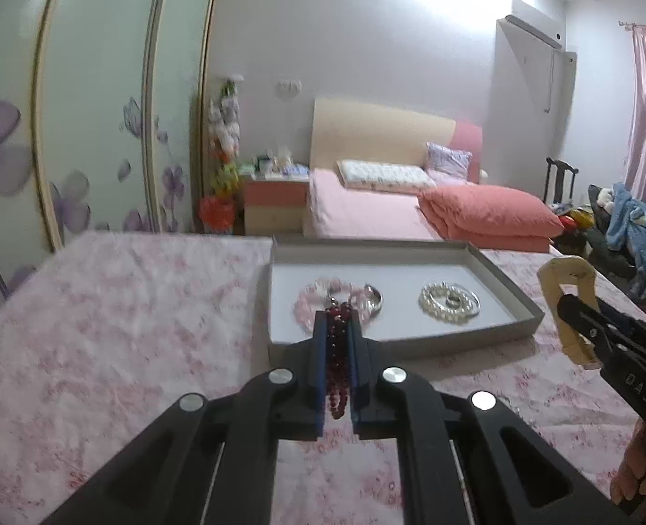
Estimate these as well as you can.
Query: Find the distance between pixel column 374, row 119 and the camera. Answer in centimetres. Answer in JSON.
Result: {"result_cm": 200}
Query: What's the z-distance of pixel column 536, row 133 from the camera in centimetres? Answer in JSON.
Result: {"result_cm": 214}
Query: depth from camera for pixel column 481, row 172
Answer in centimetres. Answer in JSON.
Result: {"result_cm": 223}
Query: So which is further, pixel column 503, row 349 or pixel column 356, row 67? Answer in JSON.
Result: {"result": "pixel column 356, row 67"}
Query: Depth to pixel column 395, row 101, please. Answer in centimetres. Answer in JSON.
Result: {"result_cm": 199}
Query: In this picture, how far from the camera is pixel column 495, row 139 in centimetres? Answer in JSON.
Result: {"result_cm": 217}
